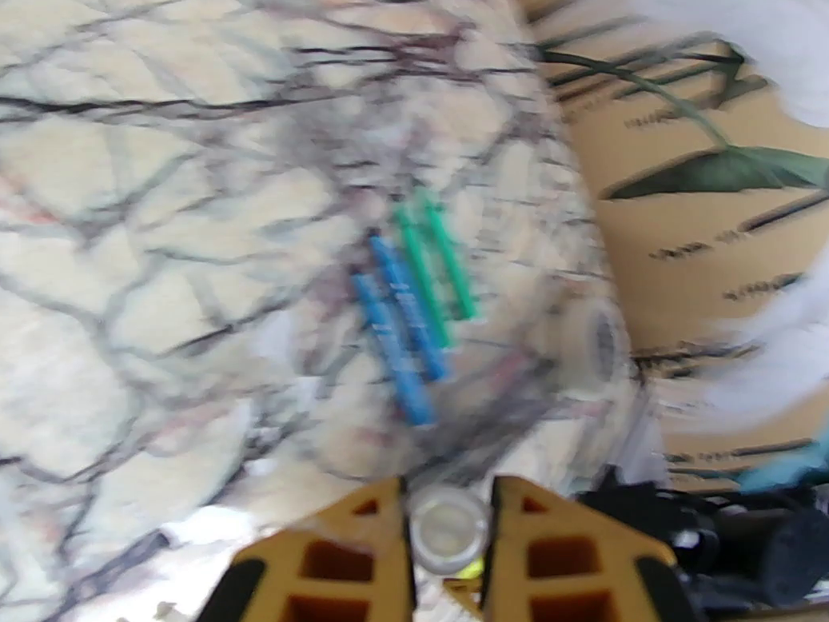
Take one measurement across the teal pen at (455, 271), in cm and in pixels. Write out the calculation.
Real size ≈ 10.9 cm
Endpoints: (423, 187), (473, 317)
Size in pixels = sqrt((473 - 423)^2 + (317 - 187)^2) = 139 px
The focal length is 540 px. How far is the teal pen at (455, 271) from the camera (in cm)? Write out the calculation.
Distance from the camera = focal length * real size / size in pixels = 540 * 10.9 / 139 = 42.3 cm
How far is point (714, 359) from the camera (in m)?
0.721
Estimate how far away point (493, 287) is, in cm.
47.9
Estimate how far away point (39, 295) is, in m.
0.184
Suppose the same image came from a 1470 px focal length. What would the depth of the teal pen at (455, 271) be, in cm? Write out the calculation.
Distance from the camera = focal length * real size / size in pixels = 1470 * 10.9 / 139 = 115.3 cm
